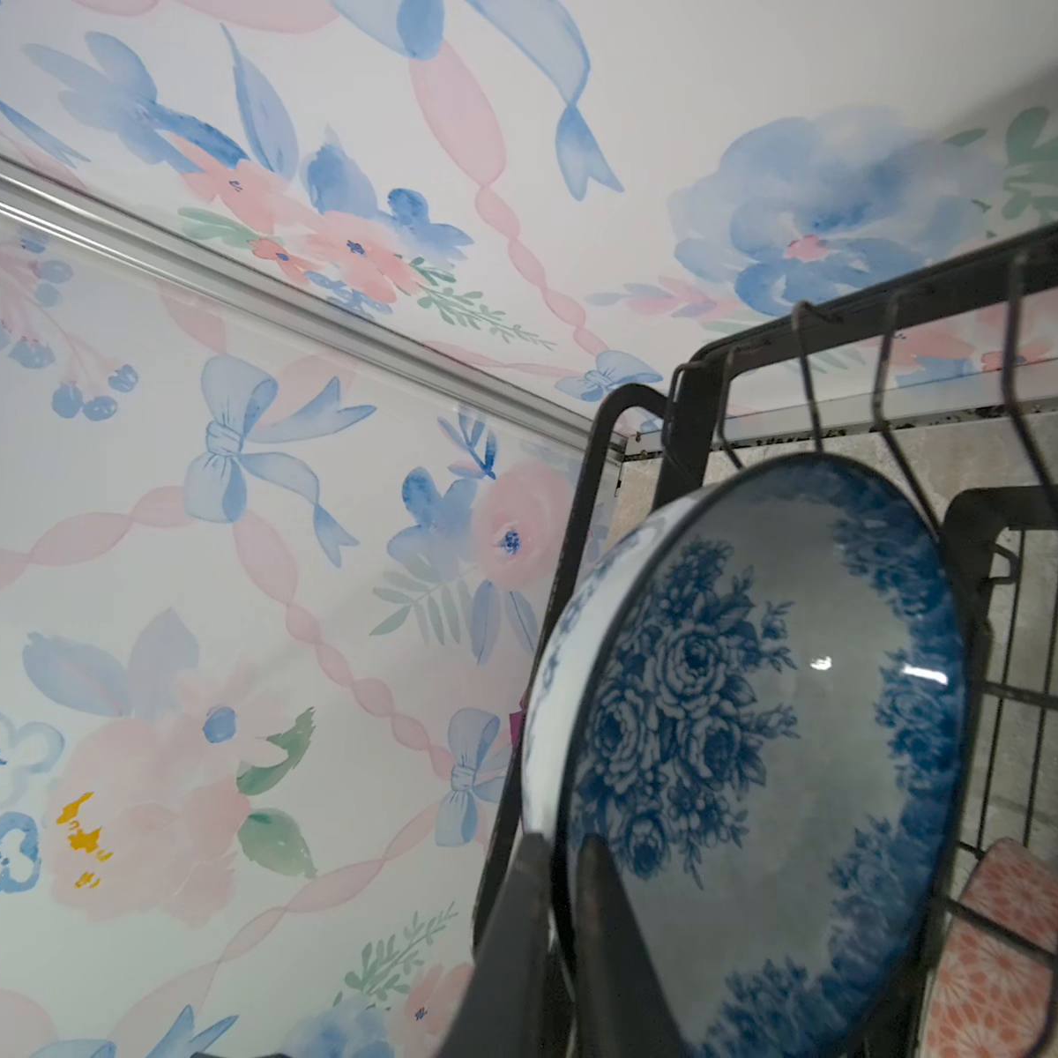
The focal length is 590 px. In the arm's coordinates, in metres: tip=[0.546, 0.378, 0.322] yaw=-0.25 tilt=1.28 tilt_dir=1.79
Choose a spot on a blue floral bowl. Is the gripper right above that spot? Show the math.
Blue floral bowl: pixel (750, 732)
Spot straight below the gripper: (912, 892)
Gap right in the picture: about -0.006 m
Gap up in the picture: about 0.029 m
Picture right, in the arm's axes = (cos(yaw), sin(yaw)) = (cos(-0.25), sin(-0.25)) = (0.969, -0.247)
Picture up, in the arm's axes = (-sin(yaw), cos(yaw)) = (0.247, 0.969)
Move = gap right * picture right + gap up * picture up = -0.006 * (0.969, -0.247) + 0.029 * (0.247, 0.969) = (0.001, 0.030) m
New position = tip + move = (0.546, 0.378) + (0.001, 0.030) = (0.547, 0.408) m
Length of the move = sqrt(0.001^2 + 0.030^2) = 0.030 m
Lined up (within 0.02 m)? 0.030 >= 0.02, so no
